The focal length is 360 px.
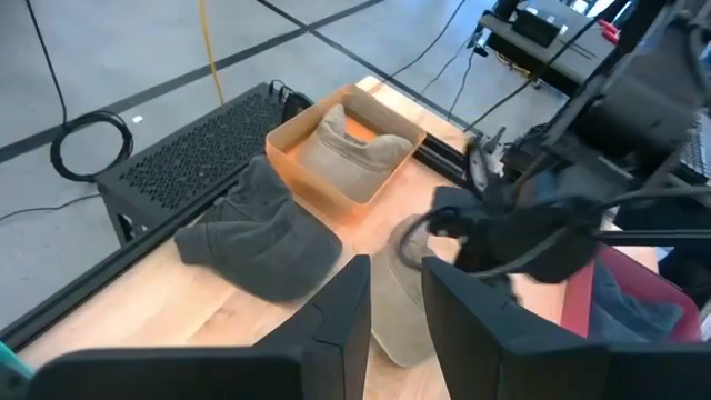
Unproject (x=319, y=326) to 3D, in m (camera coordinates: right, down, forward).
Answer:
(-0.007, 0.022, 0.065)

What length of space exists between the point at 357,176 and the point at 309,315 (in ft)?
1.68

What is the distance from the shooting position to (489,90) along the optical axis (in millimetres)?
2892

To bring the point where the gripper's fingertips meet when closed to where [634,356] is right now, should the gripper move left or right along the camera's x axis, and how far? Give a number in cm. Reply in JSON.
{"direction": "right", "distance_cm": 1.7}

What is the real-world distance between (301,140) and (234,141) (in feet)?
1.42

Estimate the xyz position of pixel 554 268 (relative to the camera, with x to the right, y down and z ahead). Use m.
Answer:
(0.139, 0.046, 0.253)

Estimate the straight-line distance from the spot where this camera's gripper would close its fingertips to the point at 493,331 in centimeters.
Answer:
5.0

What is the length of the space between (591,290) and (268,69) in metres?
2.17

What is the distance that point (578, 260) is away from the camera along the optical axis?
0.24 meters

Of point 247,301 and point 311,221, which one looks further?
point 311,221

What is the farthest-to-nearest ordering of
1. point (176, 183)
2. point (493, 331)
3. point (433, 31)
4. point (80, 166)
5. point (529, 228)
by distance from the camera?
1. point (433, 31)
2. point (80, 166)
3. point (176, 183)
4. point (529, 228)
5. point (493, 331)

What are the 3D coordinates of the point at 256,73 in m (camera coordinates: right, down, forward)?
(-0.625, -0.794, 2.193)

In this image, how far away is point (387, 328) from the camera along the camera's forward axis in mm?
474

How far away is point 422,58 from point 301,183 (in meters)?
2.74

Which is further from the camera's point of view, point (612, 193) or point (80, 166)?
point (80, 166)

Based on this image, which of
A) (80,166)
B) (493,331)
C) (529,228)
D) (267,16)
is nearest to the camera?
(493,331)

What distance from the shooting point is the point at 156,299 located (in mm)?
414

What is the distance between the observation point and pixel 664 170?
25.6 cm

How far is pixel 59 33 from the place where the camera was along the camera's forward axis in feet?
6.25

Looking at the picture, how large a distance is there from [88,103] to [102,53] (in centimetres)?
41.9

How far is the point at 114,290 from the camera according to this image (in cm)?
40.6

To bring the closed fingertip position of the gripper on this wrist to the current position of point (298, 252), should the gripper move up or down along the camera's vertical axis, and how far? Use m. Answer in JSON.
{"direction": "down", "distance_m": 0.044}

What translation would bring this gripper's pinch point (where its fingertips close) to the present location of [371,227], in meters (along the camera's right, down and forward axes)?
(0.011, 0.018, 0.466)

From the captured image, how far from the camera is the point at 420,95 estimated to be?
8.476 ft

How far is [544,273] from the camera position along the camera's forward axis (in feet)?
0.84

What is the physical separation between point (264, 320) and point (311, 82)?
2.09 m

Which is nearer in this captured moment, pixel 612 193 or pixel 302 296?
pixel 612 193
